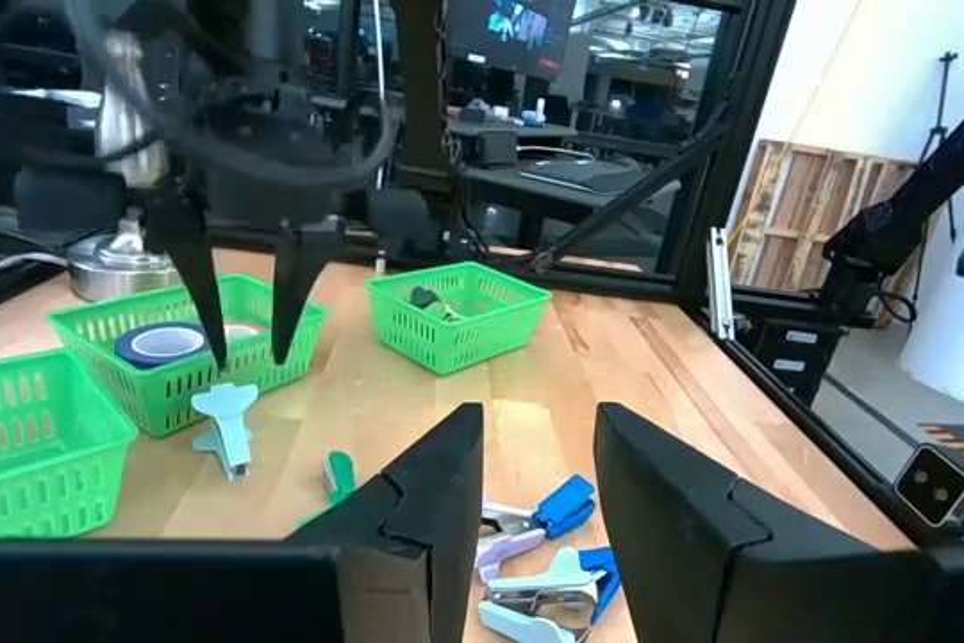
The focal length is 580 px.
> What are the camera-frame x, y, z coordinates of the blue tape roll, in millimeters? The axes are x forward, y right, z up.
397, -227, -13
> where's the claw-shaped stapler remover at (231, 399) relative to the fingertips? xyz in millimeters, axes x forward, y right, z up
262, -173, -27
